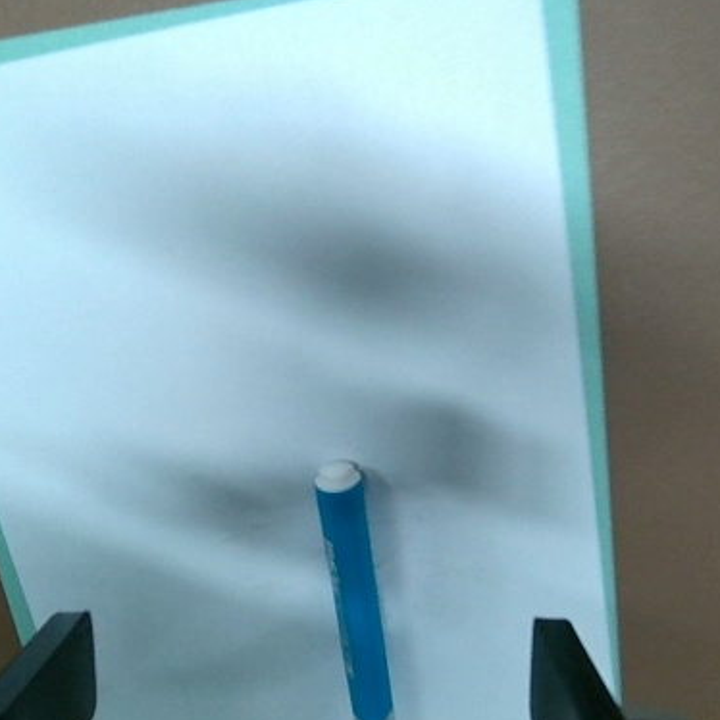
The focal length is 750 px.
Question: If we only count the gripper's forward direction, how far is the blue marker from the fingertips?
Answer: about 8.5 cm

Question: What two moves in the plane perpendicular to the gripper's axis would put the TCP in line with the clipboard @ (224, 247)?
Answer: 3.5 cm left, 8.8 cm up

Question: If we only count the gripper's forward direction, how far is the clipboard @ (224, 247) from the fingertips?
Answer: about 8.6 cm

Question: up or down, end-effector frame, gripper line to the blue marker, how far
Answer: 1.1 cm up

